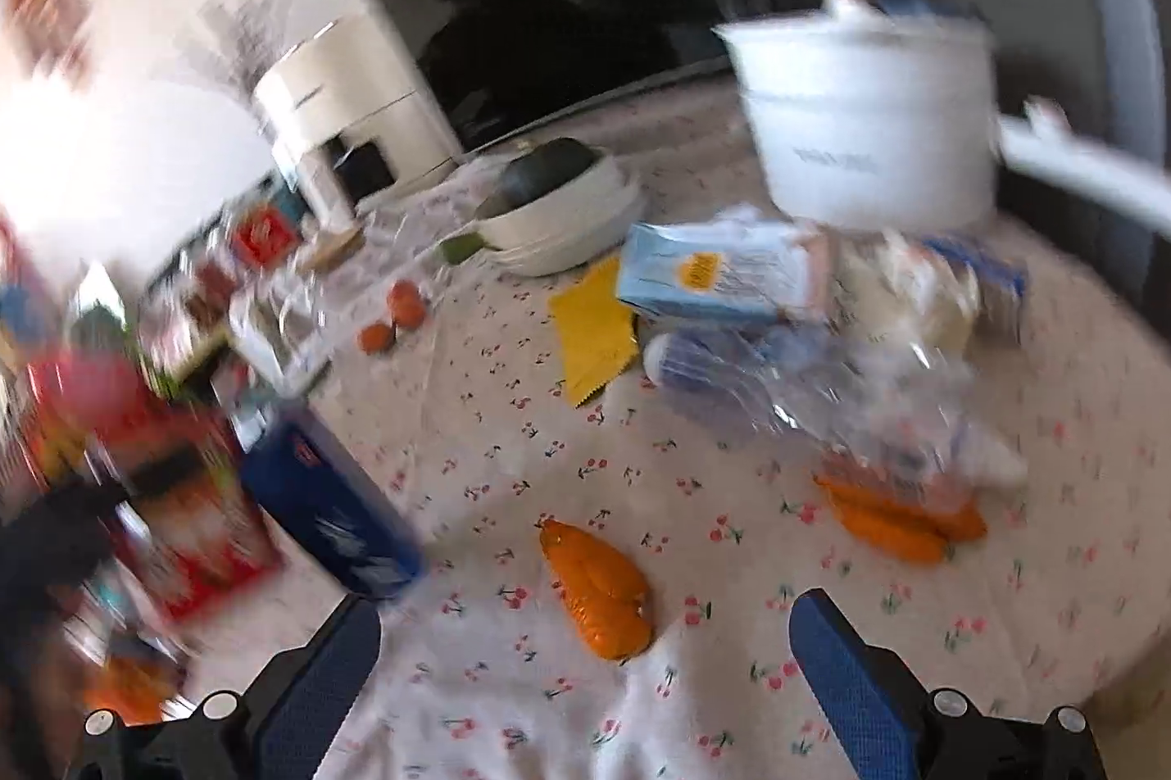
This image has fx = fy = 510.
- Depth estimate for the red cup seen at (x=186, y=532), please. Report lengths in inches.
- 6.0 inches
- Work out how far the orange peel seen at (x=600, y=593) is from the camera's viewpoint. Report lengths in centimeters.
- 20.7 centimeters
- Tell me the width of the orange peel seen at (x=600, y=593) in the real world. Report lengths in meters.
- 0.037 meters
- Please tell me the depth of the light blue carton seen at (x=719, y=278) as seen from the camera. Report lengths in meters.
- 0.238 meters
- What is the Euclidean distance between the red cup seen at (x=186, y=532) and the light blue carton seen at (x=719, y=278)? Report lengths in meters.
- 0.270 meters
